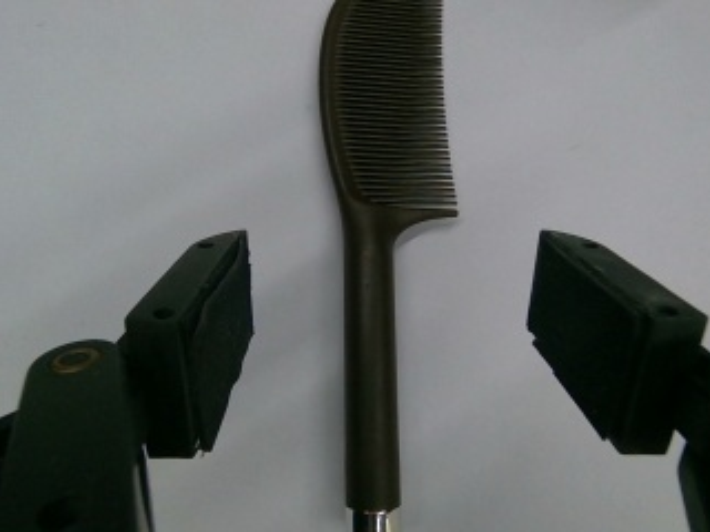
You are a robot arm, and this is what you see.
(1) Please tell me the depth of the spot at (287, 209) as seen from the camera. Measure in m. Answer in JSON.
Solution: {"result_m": 0.191}
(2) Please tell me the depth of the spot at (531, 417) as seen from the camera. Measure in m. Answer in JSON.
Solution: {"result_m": 0.184}
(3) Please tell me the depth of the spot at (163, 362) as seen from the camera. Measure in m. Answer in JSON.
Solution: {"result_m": 0.073}
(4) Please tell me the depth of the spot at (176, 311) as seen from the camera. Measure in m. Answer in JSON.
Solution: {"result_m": 0.074}
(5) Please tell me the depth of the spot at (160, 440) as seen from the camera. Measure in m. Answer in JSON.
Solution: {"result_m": 0.077}
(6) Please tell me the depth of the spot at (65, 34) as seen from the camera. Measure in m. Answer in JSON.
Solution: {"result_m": 0.197}
